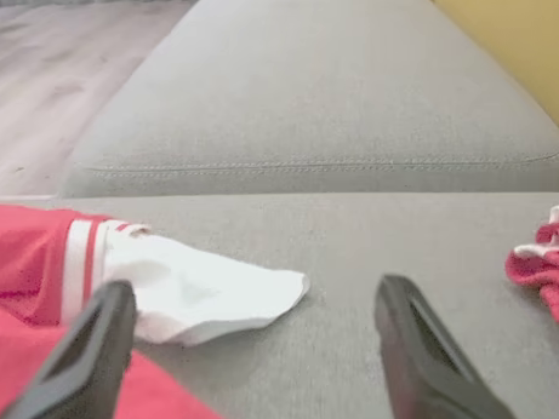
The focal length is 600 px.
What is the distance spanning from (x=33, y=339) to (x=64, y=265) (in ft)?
0.16

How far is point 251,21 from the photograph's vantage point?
3.375 feet

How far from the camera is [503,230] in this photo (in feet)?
1.26

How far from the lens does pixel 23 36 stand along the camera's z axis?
2.90 meters

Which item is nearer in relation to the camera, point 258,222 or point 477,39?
point 258,222

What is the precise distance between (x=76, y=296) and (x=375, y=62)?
0.60m

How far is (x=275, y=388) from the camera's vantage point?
254 mm

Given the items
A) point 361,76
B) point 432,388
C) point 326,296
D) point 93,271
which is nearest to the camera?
point 432,388

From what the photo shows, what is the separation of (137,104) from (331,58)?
0.873ft

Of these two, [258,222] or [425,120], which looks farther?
[425,120]

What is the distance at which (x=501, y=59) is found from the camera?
37.09 inches

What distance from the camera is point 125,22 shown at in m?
3.05

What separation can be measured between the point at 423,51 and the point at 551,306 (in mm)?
624

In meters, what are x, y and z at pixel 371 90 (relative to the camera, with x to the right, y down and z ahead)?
(0.103, -0.134, 0.687)

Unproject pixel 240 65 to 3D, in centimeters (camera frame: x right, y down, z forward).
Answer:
(-5.1, -18.7, 79.0)

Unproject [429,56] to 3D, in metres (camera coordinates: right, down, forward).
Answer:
(0.199, -0.203, 0.818)

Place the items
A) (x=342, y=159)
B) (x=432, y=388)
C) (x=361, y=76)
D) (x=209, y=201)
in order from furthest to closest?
(x=361, y=76) > (x=342, y=159) > (x=209, y=201) > (x=432, y=388)

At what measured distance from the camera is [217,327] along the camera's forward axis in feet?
0.88

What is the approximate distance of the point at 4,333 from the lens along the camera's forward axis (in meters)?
0.23

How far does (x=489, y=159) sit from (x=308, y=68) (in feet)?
0.89

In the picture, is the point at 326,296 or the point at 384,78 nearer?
the point at 326,296

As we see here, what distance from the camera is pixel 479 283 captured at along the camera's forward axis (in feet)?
1.06

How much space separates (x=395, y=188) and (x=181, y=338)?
0.37 m
